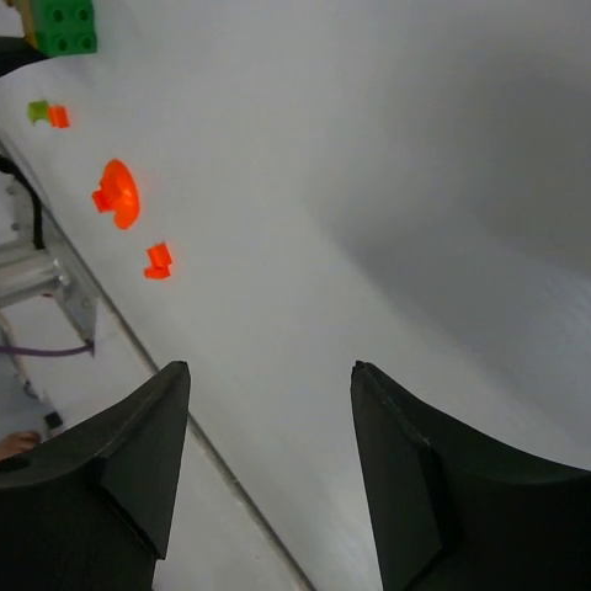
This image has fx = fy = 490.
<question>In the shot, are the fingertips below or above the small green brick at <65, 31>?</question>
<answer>below</answer>
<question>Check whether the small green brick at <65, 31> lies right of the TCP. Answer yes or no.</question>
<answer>no</answer>
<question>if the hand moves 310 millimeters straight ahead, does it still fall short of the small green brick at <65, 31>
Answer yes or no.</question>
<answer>no</answer>
